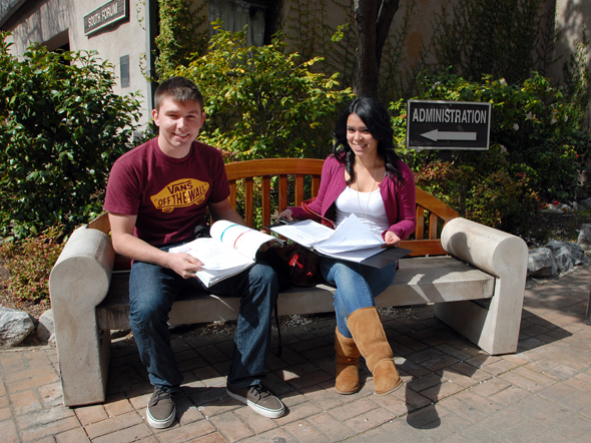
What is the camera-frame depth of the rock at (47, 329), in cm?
335.8
